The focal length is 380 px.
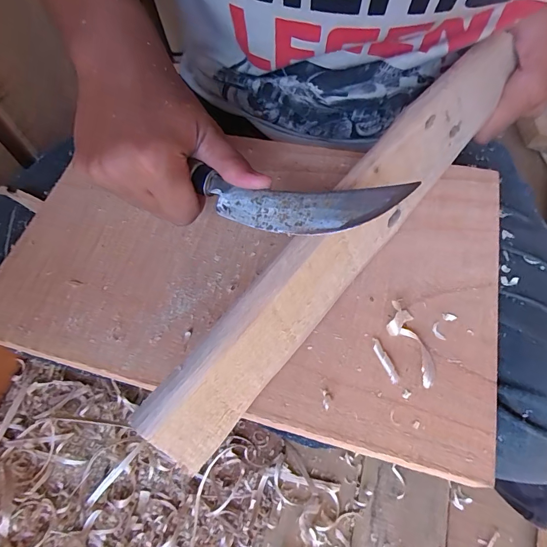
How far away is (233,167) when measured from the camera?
8.43 inches

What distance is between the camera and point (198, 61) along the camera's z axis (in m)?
0.340

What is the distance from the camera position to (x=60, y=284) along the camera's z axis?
0.852ft

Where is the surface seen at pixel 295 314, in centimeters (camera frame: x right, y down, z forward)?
(1.1, 2.2, 20.1)

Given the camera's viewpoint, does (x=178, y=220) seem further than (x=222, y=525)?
No

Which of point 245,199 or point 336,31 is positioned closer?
point 245,199

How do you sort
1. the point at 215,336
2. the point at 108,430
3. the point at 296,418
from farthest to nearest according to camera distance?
the point at 108,430 > the point at 296,418 > the point at 215,336

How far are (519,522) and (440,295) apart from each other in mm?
315

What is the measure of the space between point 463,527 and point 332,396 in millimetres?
301

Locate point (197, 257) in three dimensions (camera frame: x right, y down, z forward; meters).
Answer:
(-0.052, -0.010, 0.259)

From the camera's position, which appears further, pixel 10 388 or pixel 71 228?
pixel 10 388

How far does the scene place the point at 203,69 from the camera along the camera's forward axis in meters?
0.343

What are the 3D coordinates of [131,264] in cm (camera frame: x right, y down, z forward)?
(-9.9, -0.6, 26.4)

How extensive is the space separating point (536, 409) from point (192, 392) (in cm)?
19.0

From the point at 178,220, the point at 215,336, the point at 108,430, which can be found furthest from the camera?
the point at 108,430

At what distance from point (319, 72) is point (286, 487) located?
39.2cm

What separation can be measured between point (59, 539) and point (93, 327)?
29.8cm

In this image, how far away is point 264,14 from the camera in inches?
9.64

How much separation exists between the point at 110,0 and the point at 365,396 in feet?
0.904

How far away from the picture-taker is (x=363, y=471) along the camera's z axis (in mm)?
406

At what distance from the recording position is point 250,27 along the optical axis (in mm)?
258

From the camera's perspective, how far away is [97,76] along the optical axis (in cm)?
22.8

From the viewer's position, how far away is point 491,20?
0.252 metres
